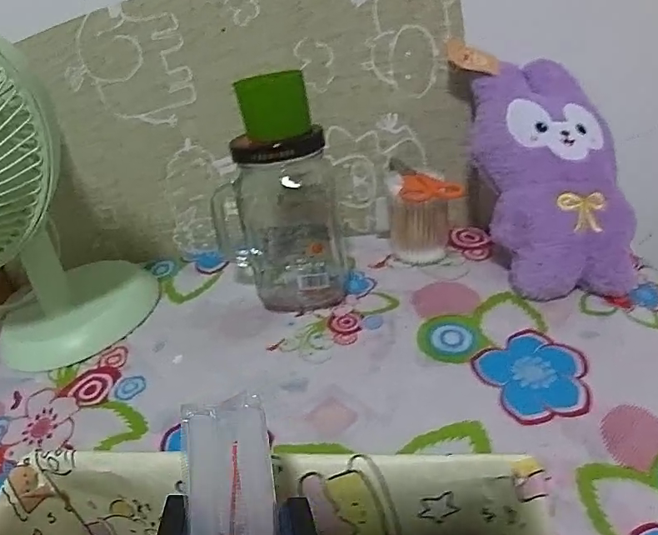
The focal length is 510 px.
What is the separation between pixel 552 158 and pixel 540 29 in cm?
15.7

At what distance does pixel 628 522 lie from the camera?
0.212 m

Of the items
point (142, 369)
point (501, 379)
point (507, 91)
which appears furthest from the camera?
point (507, 91)

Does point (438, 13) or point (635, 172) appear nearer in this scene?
point (438, 13)

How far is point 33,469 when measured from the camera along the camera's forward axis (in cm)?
16.3

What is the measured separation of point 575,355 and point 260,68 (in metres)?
0.362

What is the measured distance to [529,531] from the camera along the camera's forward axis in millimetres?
128

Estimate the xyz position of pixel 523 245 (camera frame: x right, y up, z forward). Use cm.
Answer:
(15.7, 2.4, 39.7)

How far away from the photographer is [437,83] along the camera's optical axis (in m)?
0.469

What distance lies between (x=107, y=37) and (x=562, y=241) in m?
0.442

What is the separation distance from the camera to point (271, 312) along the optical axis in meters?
0.423

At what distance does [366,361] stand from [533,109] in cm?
26.0

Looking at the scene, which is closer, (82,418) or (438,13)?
(82,418)

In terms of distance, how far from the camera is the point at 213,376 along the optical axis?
355 millimetres

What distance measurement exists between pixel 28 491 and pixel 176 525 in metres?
0.110

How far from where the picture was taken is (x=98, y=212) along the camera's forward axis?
523mm

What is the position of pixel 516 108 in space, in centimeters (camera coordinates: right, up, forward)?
(16.2, 14.1, 40.6)

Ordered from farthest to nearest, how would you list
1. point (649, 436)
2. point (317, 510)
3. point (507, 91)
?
point (507, 91) > point (649, 436) > point (317, 510)

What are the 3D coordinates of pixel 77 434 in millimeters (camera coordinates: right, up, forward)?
(-174, -112, 312)

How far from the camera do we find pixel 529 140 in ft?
1.295

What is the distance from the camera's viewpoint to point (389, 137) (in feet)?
1.624

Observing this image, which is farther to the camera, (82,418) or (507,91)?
(507,91)

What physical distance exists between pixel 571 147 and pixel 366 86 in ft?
0.637
